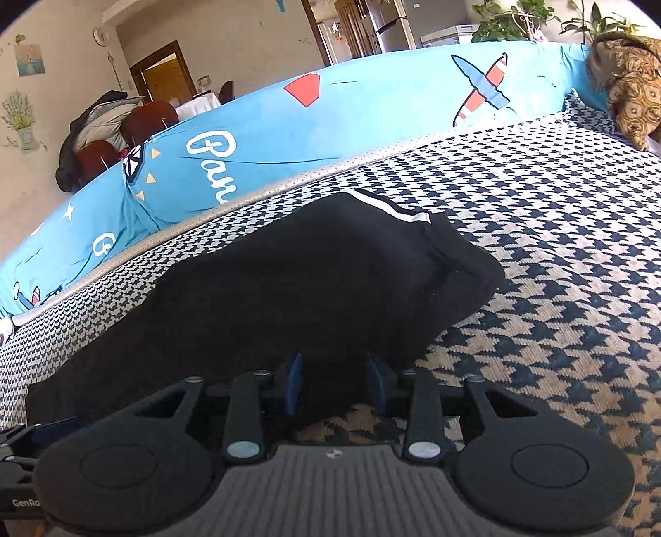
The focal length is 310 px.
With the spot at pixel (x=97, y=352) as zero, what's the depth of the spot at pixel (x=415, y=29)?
Approximately 127.6 centimetres.
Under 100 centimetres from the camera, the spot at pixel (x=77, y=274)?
Yes.
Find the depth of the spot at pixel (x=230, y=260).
Approximately 25.3 centimetres.
